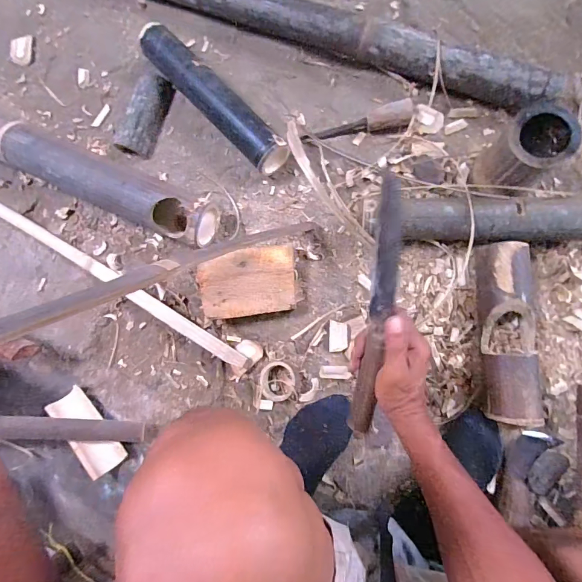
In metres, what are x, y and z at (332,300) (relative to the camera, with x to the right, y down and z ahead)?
(0.075, 0.017, 0.658)

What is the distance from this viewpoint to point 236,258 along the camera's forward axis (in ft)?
2.055

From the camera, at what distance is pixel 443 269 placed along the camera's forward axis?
0.635 meters

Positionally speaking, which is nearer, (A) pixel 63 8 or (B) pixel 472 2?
(B) pixel 472 2

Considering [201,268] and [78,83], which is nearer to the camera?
[201,268]

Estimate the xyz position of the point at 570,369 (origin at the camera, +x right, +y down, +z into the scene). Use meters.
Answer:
(0.450, 0.126, 0.595)

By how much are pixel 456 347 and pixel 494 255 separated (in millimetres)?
159

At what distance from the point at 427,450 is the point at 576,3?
2.759 feet

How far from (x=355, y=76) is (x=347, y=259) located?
0.352 m

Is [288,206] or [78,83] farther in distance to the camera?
[78,83]

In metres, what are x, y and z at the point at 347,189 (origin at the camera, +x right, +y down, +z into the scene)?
(0.103, -0.185, 0.677)

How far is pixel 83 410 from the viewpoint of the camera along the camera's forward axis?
65.9 cm

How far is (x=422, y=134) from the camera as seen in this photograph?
66.8 centimetres

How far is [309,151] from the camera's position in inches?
26.24

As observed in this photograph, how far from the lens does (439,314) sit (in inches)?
24.68

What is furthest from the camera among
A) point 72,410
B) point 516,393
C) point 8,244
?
point 8,244

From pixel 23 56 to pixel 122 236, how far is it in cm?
45.2

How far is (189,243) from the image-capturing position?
0.636 metres

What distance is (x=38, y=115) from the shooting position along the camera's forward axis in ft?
2.569

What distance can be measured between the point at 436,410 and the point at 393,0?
77.0 cm

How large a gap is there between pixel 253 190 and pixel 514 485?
65.5cm

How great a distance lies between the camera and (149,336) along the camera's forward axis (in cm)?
70.8

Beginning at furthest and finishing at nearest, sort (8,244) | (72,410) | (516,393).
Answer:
(8,244) → (72,410) → (516,393)
